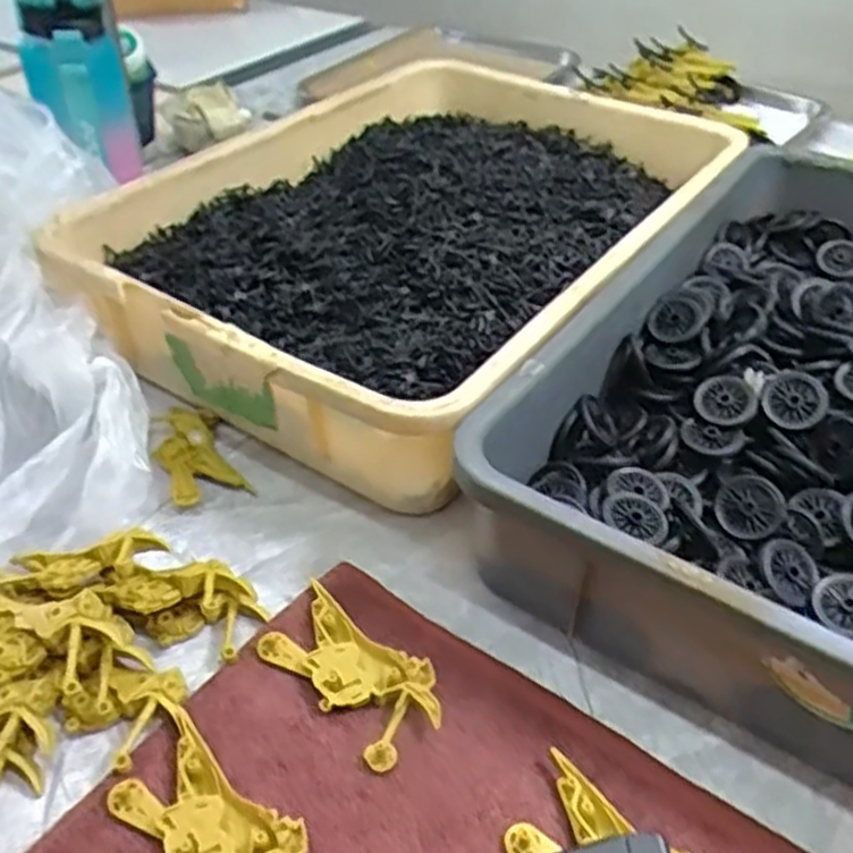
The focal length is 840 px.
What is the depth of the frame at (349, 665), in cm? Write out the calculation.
Edges: (310, 585), (441, 718)
Physical size ≈ 9.3 cm
Apparent size = √((441 - 310)² + (718 - 585)²) = 187 px
Depth = focal length · physical size / apparent size = 840 · 9.3 / 187 = 41.8 cm
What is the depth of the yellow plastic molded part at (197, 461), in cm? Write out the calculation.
Edges: (162, 418), (254, 493)
Physical size ≈ 7.8 cm
Apparent size = √((254 - 162)² + (493 - 418)²) = 119 px
Depth = focal length · physical size / apparent size = 840 · 7.8 / 119 = 55.1 cm
